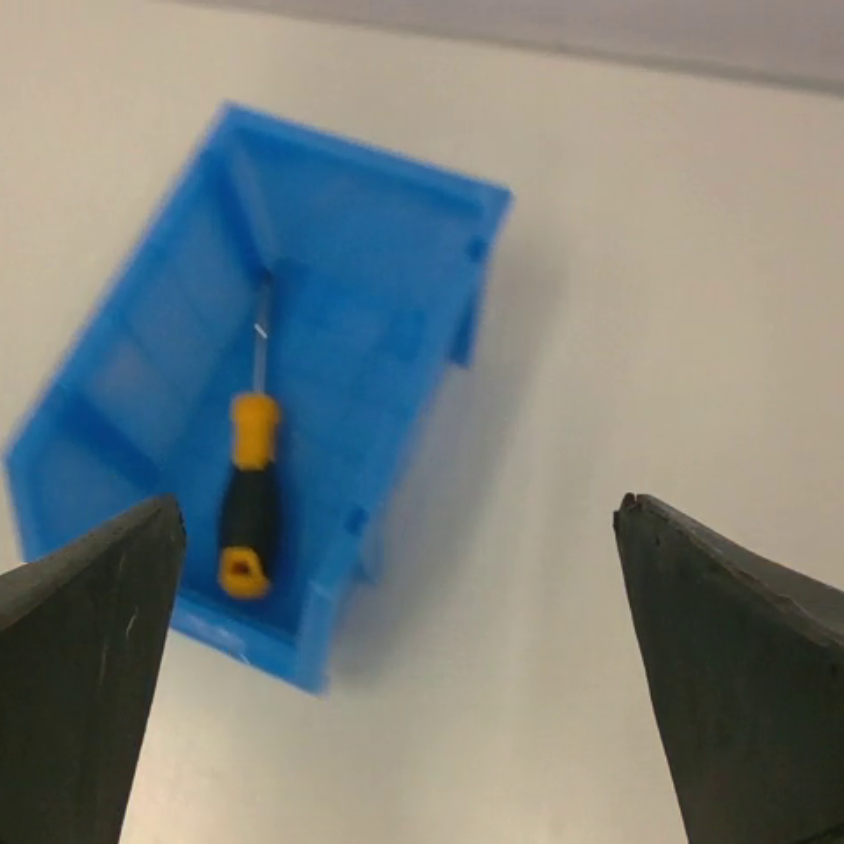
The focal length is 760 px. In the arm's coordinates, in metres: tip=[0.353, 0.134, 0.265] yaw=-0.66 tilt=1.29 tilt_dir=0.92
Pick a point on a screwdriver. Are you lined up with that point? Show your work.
Screwdriver: at (252, 493)
Going straight down, the gripper lands at: (414, 655)
Offset right in the image ~ -0.081 m
Offset up in the image ~ 0.075 m
Image right, in the arm's axes = (cos(yaw), sin(yaw)) = (cos(-0.66), sin(-0.66)) = (0.790, -0.613)
Image up, in the arm's axes = (-sin(yaw), cos(yaw)) = (0.613, 0.790)
Move = offset right * image right + offset up * image up = -0.081 * (0.790, -0.613) + 0.075 * (0.613, 0.790) = (-0.018, 0.109) m
Target = tip + move = (0.353, 0.134) + (-0.018, 0.109) = (0.335, 0.243) m
Distance to move = sqrt((-0.018)**2 + 0.109**2) = 0.110 m
Lined up (within 0.02 m)? 0.110 >= 0.02, so no
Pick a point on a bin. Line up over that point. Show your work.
Bin: at (370, 247)
Going straight down, the gripper lands at: (414, 655)
Offset right in the image ~ -0.023 m
Offset up in the image ~ 0.210 m
Image right, in the arm's axes = (cos(yaw), sin(yaw)) = (cos(-0.66), sin(-0.66)) = (0.790, -0.613)
Image up, in the arm's axes = (-sin(yaw), cos(yaw)) = (0.613, 0.790)
Move = offset right * image right + offset up * image up = -0.023 * (0.790, -0.613) + 0.210 * (0.613, 0.790) = (0.111, 0.180) m
Target = tip + move = (0.353, 0.134) + (0.111, 0.180) = (0.464, 0.314) m
Distance to move = sqrt(0.111**2 + 0.180**2) = 0.211 m
Lined up before the move (within 0.02 m)? 0.211 >= 0.02, so no
